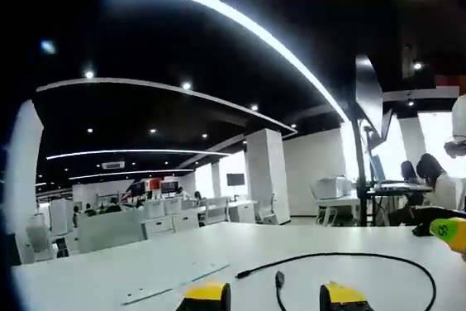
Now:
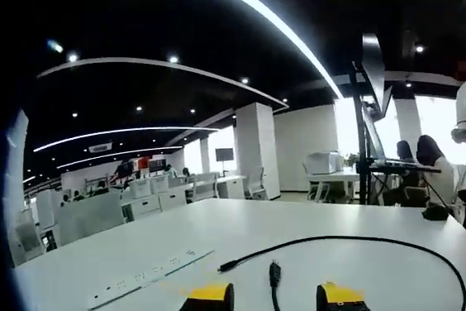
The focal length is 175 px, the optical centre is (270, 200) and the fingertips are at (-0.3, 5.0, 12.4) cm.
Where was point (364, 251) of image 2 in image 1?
[361, 266]
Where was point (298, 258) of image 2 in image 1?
[302, 270]
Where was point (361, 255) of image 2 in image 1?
[358, 268]
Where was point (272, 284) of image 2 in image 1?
[277, 287]
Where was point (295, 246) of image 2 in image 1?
[299, 260]
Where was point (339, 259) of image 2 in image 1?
[339, 271]
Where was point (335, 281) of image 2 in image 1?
[338, 282]
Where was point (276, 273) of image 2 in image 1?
[281, 278]
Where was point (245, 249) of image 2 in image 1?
[256, 263]
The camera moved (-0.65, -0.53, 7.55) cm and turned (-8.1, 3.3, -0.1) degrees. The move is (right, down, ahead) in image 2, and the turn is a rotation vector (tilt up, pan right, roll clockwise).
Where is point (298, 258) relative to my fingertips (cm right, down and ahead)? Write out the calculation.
Same point in image 1: (302, 270)
Lens distortion: too large to triangulate
Depth by eye: about 29.0 cm
Right of the camera: about 4.8 cm
Down from the camera: about 10.1 cm
From the fingertips = (right, down, depth) - fingertips = (4.8, 10.1, 29.0) - (-0.3, 5.0, 12.4) = (5.1, 5.1, 16.6) cm
Between the fingers? no
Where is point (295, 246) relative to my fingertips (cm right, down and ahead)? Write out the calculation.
Same point in image 1: (299, 260)
Lens distortion: too large to triangulate
Depth by eye: about 33.9 cm
Right of the camera: about 4.9 cm
Down from the camera: about 9.1 cm
From the fingertips = (right, down, depth) - fingertips = (4.9, 9.1, 33.9) - (-0.3, 5.0, 12.4) = (5.2, 4.1, 21.5) cm
Between the fingers? no
